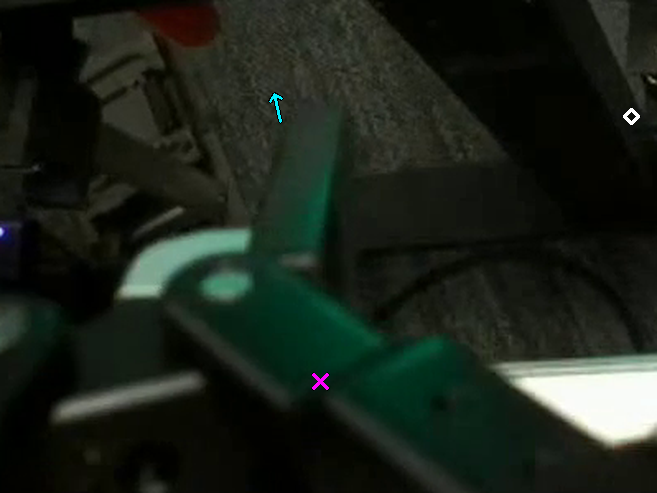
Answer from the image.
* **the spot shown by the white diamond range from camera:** 76 centimeters
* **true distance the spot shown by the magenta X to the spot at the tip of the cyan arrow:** 118 centimeters
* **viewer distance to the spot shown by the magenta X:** 10 centimeters
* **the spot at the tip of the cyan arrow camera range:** 127 centimeters
